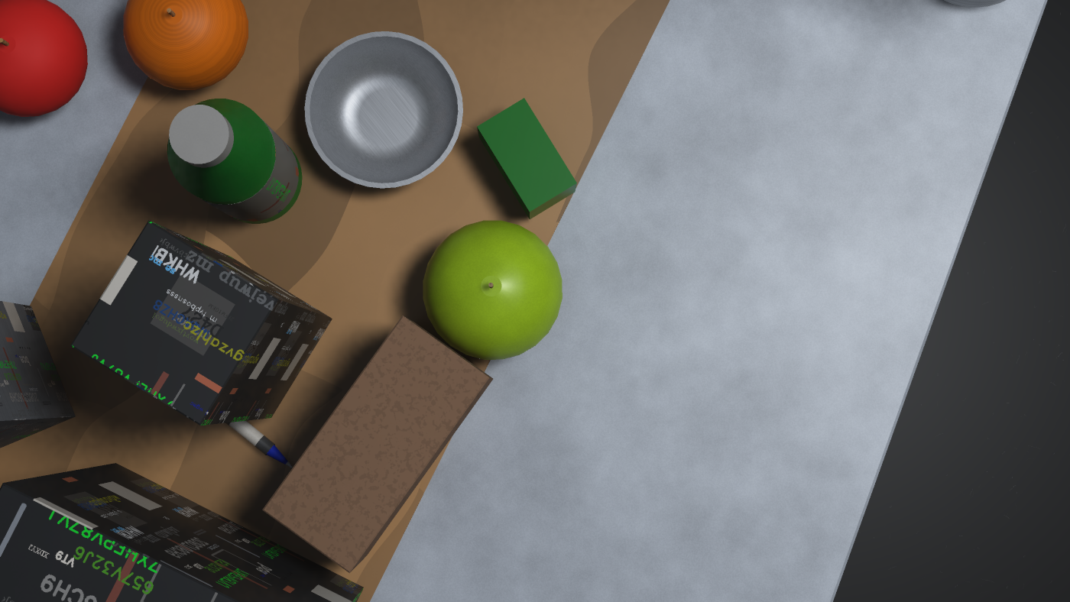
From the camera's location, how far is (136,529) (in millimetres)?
780

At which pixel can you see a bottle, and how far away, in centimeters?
(233, 160), 80.5 centimeters

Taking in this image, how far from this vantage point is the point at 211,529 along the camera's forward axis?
877mm

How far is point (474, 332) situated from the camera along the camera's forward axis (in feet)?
2.870

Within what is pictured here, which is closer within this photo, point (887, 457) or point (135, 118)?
point (135, 118)

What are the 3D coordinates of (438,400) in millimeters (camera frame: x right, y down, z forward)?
(-53, 54, 849)

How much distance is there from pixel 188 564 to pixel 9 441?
223 millimetres

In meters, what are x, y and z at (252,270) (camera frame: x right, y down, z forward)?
(-0.170, -0.019, 0.940)

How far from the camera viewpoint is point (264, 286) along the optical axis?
795mm

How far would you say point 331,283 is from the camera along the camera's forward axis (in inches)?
37.11

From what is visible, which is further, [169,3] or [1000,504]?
[1000,504]

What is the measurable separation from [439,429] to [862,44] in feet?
1.161

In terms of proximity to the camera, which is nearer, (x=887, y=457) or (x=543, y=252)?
(x=543, y=252)

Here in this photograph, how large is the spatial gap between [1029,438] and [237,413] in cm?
109.6

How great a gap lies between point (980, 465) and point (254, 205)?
40.84 inches

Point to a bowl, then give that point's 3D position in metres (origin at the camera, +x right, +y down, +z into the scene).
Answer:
(384, 109), at (-0.091, -0.116, 0.945)

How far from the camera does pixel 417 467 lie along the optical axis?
847 millimetres

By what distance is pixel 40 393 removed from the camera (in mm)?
887

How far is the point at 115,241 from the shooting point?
0.944 m
